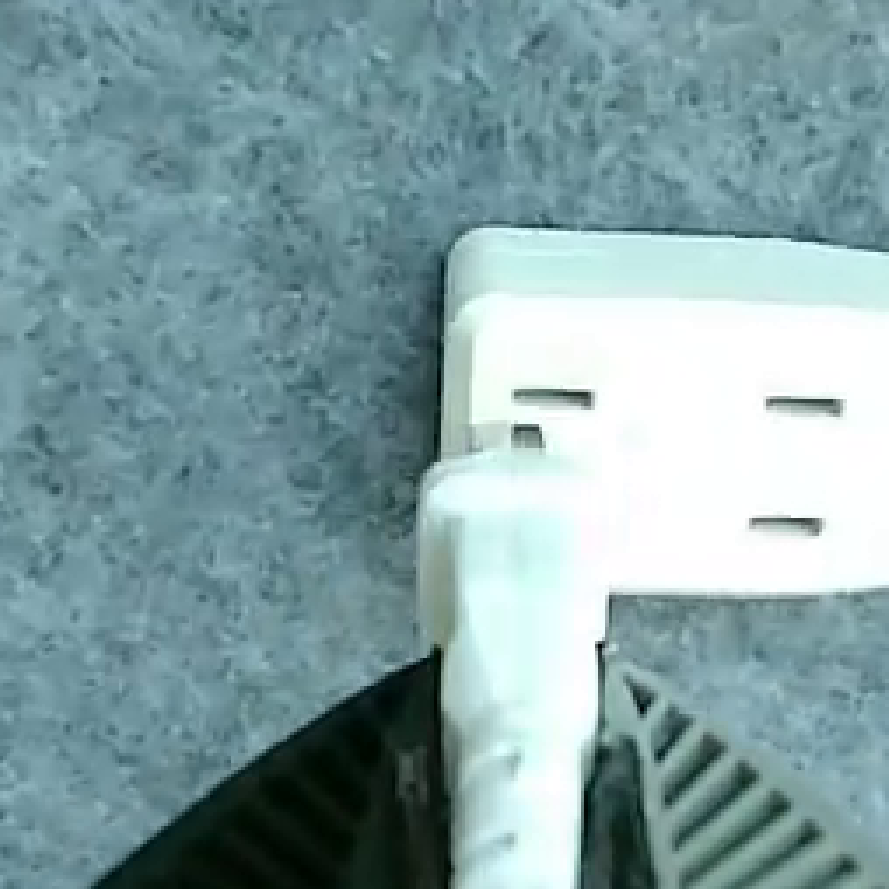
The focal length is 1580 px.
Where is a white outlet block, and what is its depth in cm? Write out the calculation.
Position in the image: (761, 404)
Opposite edges: (738, 598), (752, 241)
Span in pixels = √((752 − 738)² + (598 − 241)²) = 357 px
Real span ≈ 3.3 cm
Distance = focal length × real span / span in pixels = 1580 × 3.3 / 357 = 14.6 cm
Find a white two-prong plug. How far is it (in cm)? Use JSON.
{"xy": [512, 645], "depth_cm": 12.0}
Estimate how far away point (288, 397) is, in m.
0.155
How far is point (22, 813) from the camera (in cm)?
17.0
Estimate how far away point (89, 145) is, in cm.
14.4
